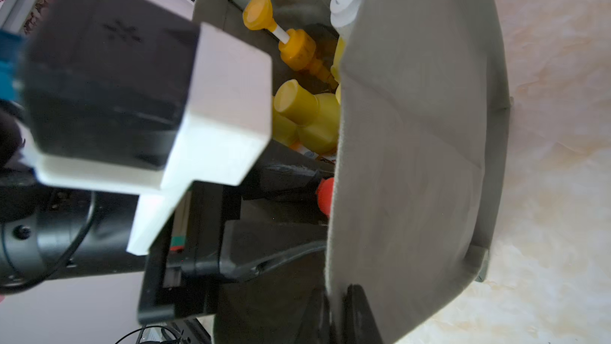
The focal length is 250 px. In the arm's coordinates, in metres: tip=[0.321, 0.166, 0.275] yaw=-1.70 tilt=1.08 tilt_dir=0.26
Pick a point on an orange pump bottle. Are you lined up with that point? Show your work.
Orange pump bottle: pixel (295, 48)
Where the gripper would land if lowered straight down: (386, 303)
Gap right in the image ≈ -0.071 m
Gap up in the image ≈ 0.204 m
Image right, in the arm's axes = (cos(yaw), sin(yaw)) = (cos(-1.70), sin(-1.70)) = (-0.129, -0.992)
Image up, in the arm's axes = (-sin(yaw), cos(yaw)) = (0.992, -0.129)
Move = gap right × image right + gap up × image up = -0.071 × (-0.129, -0.992) + 0.204 × (0.992, -0.129) = (0.212, 0.044) m
Goal = tip + move = (0.321, 0.166) + (0.212, 0.044) = (0.533, 0.210) m
Length of the move = √(0.212² + 0.044²) = 0.217 m
Lined up (within 0.02 m)? 0.217 ≥ 0.02, so no
